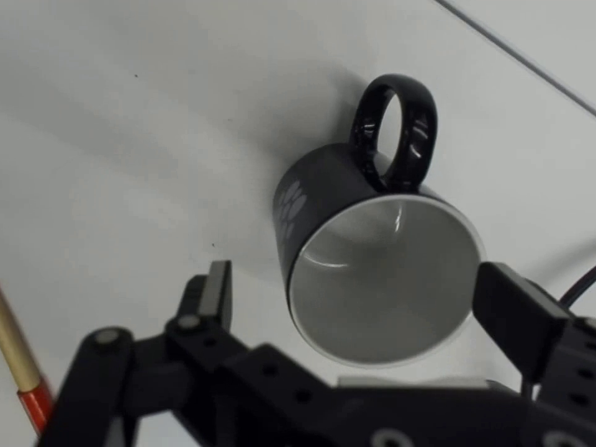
### quick q: the desk at 137,185 under 20 centimetres from the cam? (yes/no)
no

### Estimate how far from the lens the cup at 385,280 is. A rough figure will do.
approximately 26 centimetres

